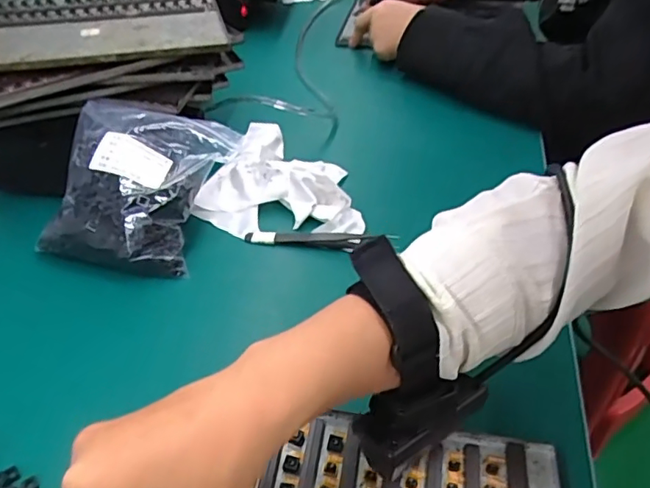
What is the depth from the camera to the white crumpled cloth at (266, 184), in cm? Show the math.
Opposite edges: (192, 213), (361, 213)
Actual span parallel to the image plane ~ 16.3 cm
Span in pixels = 361 - 192 = 169 px
Focal length ~ 550 px
Distance = focal length * actual span / span in pixels = 550 * 16.3 / 169 = 53.0 cm
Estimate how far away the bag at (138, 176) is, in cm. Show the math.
Opposite edges: (165, 112), (113, 269)
Actual span parallel to the image plane ~ 14.3 cm
Span in pixels = sqrt((165 - 113)**2 + (269 - 112)**2) = 165 px
Distance = focal length * actual span / span in pixels = 550 * 14.3 / 165 = 47.7 cm
